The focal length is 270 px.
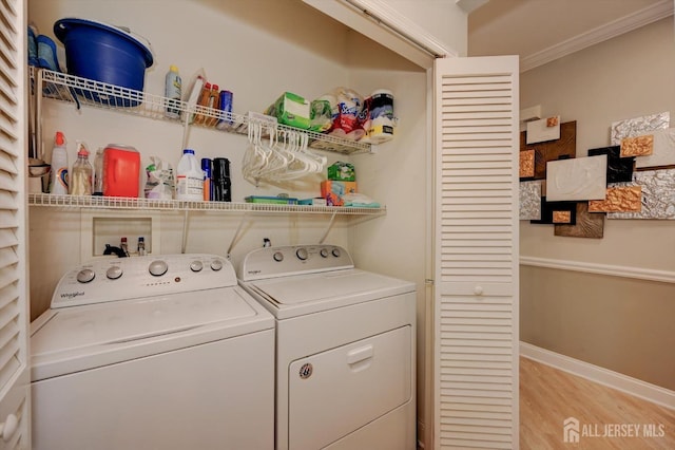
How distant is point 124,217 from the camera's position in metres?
1.36

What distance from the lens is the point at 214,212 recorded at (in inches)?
62.4

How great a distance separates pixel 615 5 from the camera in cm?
186

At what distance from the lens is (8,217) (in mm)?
589

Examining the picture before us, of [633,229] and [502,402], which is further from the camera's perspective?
[633,229]

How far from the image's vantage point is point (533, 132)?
2.55 m

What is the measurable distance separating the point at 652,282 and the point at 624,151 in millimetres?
979

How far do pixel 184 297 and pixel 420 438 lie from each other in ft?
5.09

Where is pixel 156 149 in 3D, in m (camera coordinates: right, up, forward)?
(-0.96, 0.40, 1.42)

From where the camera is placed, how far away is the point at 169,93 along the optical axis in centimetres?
129

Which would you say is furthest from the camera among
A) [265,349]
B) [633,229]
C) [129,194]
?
[633,229]

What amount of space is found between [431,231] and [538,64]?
2252mm

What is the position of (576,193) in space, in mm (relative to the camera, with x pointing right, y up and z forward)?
(2023, 263, 2258)

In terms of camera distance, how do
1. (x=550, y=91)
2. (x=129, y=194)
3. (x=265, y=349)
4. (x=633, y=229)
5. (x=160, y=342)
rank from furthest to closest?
(x=550, y=91)
(x=633, y=229)
(x=129, y=194)
(x=265, y=349)
(x=160, y=342)

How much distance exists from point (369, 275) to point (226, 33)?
1733 mm

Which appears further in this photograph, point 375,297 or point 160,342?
point 375,297

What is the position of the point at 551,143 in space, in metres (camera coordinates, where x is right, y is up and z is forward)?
(1.95, 0.75, 2.43)

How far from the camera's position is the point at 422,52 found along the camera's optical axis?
1401mm

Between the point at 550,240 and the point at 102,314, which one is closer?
the point at 102,314

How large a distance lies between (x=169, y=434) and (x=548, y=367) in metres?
3.00

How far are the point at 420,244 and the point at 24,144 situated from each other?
5.34ft

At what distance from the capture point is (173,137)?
1459mm

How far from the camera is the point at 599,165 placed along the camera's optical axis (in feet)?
7.01
